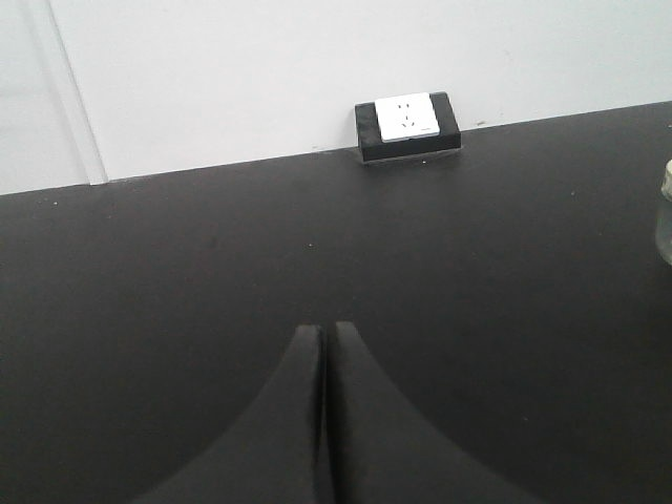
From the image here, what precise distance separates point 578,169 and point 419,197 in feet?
0.650

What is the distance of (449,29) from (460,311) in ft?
1.751

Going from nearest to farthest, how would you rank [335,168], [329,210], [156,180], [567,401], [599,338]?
1. [567,401]
2. [599,338]
3. [329,210]
4. [335,168]
5. [156,180]

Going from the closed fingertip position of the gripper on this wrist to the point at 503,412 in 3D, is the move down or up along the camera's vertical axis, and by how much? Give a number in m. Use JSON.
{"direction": "down", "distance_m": 0.082}

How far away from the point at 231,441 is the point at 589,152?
2.360 ft

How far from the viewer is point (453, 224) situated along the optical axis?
549 mm

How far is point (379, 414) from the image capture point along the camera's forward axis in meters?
0.078

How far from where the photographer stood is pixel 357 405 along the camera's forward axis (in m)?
0.080

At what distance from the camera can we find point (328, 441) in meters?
0.105

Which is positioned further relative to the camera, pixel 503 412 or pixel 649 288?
pixel 649 288

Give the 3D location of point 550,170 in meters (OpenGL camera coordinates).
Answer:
(0.280, 0.072, -0.646)

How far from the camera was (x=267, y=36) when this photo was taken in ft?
2.561

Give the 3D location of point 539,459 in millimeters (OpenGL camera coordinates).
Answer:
(116, -126, -282)

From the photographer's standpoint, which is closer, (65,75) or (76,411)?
(76,411)

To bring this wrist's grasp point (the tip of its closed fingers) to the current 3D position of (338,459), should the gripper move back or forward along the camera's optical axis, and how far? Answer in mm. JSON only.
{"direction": "back", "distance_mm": 27}

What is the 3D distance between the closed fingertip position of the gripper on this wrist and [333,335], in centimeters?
1.6

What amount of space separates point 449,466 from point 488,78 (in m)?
0.841

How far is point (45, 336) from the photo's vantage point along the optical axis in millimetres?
455

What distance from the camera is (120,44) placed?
0.776 meters

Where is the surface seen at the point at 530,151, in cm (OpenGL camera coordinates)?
(28.3, 10.6, -71.5)

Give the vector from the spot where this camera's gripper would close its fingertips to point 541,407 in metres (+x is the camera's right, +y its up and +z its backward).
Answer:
(0.130, -0.079, -0.193)

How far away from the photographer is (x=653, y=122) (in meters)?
0.757

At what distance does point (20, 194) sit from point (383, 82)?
62.2 centimetres

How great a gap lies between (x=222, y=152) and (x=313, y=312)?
1.617 feet

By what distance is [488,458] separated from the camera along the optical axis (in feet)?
0.941

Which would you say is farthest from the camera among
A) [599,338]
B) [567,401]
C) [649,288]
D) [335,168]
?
[335,168]

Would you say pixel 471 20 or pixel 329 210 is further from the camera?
pixel 471 20
